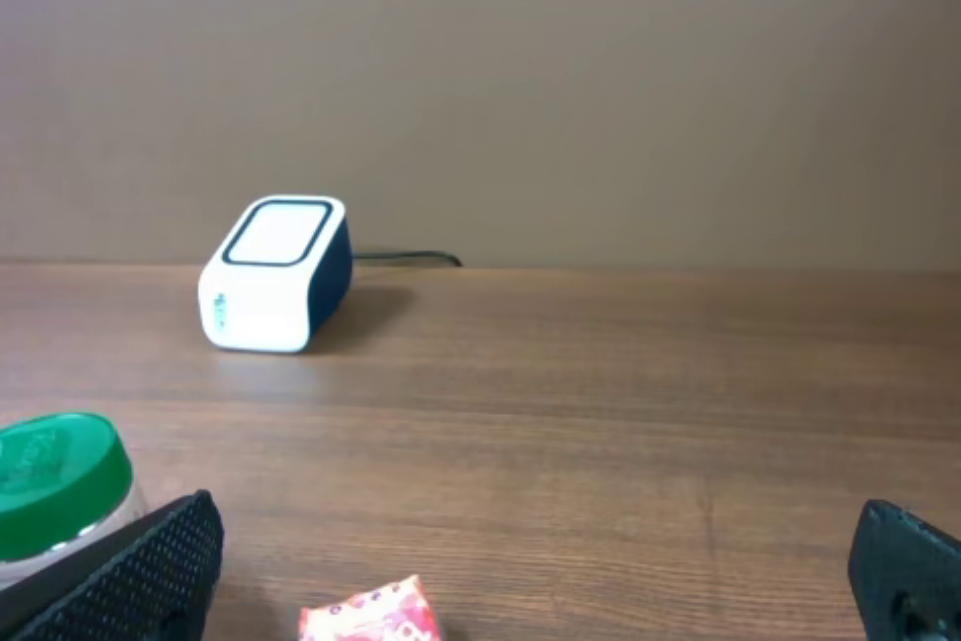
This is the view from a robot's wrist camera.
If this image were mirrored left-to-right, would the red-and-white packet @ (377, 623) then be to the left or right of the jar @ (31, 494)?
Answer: left
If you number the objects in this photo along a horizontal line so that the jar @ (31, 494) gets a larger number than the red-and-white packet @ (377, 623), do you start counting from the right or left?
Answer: right
